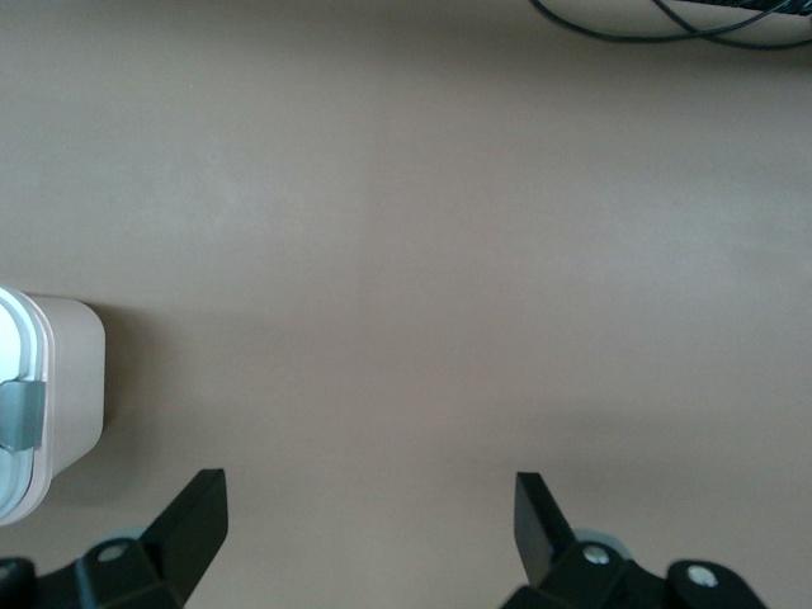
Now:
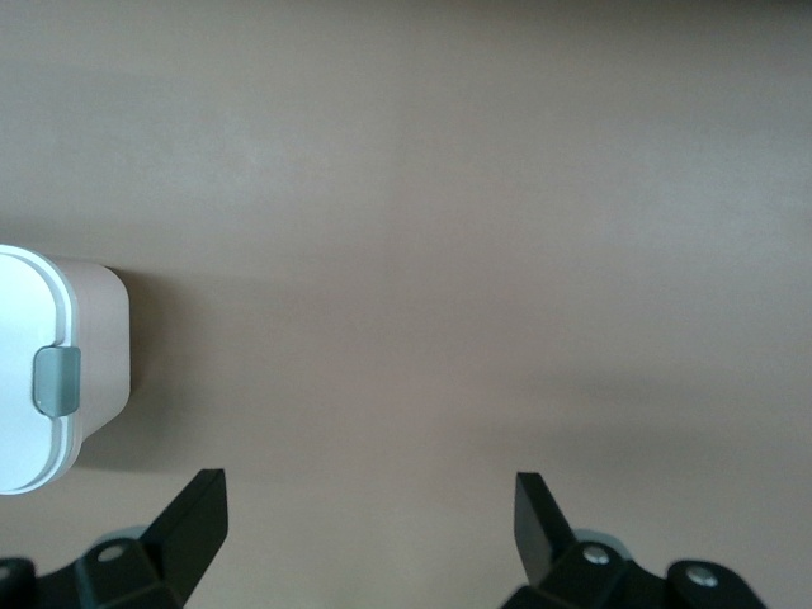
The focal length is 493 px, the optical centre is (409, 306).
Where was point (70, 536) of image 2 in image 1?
hidden
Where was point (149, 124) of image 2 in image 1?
[130, 166]
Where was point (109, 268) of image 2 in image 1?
[86, 304]
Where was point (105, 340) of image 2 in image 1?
[80, 375]
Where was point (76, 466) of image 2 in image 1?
[45, 503]
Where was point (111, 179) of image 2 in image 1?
[91, 217]
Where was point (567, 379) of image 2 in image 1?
[534, 410]
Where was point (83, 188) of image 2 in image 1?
[63, 226]
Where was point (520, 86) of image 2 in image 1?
[484, 134]
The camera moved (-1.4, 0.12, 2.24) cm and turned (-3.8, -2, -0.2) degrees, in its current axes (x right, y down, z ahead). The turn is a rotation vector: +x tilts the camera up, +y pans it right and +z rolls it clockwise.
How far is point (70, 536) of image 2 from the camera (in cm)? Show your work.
In image 1: hidden, so can't triangulate
Depth ≈ 63.9 cm
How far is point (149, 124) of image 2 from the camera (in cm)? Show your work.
In image 1: (130, 166)
Lens distortion: small
Corrected for the turn = (130, 166) rotated by (3.8, 2, 0.2) degrees = (147, 132)
Parallax in y = 132 − 124 = 8 px, too small to triangulate
Depth ≈ 56.9 cm
